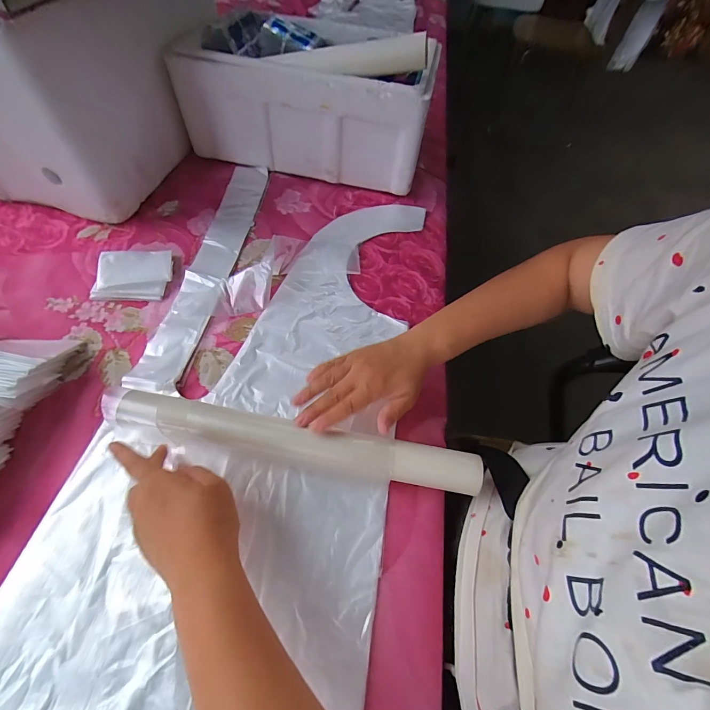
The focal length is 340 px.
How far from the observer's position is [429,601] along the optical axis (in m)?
0.306

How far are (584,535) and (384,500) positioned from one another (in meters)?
0.177

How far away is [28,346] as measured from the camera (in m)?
0.390

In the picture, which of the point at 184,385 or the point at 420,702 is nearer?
the point at 420,702

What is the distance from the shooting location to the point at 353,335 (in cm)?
44.0

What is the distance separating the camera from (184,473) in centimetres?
28.4

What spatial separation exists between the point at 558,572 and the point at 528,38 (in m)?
2.699

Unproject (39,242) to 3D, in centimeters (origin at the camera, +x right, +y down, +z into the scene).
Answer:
(-44.4, -15.8, 48.1)

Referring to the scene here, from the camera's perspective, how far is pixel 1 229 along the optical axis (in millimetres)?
488

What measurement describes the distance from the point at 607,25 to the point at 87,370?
2.663 m

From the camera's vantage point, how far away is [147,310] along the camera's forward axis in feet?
1.440

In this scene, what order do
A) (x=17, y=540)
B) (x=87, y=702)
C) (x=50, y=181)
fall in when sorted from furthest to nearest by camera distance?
1. (x=50, y=181)
2. (x=17, y=540)
3. (x=87, y=702)

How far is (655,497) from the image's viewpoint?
0.615 feet

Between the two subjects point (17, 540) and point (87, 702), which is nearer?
point (87, 702)

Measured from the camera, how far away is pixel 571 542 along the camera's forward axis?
207 mm

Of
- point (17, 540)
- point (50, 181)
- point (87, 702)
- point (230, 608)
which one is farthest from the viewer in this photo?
point (50, 181)

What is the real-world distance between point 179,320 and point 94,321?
105 millimetres

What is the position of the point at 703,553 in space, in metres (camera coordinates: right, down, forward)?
(0.162, 0.092, 0.159)

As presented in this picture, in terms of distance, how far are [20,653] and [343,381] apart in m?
0.327

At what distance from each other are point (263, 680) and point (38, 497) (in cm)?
28.5

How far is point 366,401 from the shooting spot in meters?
0.328

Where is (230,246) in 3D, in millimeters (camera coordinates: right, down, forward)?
(-183, -159, 502)

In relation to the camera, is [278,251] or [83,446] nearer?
[83,446]
